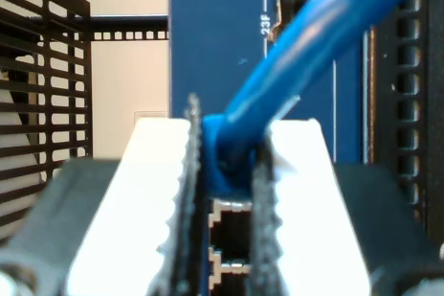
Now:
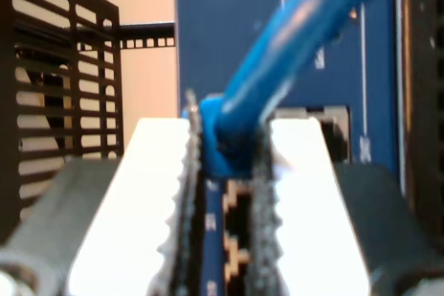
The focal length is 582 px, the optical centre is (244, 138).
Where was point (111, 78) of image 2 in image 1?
[81, 73]
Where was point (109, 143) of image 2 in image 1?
[78, 139]
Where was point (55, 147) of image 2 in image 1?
[26, 143]
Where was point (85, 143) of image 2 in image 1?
[55, 139]
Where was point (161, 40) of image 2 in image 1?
[129, 34]
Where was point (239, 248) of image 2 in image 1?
[223, 261]
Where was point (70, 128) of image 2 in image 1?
[42, 125]
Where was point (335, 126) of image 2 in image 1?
hidden
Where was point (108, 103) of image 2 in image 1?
[77, 99]
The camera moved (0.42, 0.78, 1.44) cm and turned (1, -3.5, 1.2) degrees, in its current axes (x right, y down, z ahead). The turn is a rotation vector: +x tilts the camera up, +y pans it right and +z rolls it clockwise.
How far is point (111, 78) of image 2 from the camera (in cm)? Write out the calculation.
In image 1: (81, 73)
Lens distortion: small
Corrected for the turn = (81, 73) rotated by (-1, 3.5, -1.2) degrees = (118, 87)
Parallax in y = 87 − 78 = 9 px, too small to triangulate
Depth by eye ≈ 58.5 cm
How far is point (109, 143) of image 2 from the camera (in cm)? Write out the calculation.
In image 1: (78, 139)
Lens distortion: small
Corrected for the turn = (78, 139) rotated by (-1, 3.5, -1.2) degrees = (116, 152)
Parallax in y = 152 − 143 = 9 px, too small to triangulate
Depth by eye ≈ 56.5 cm
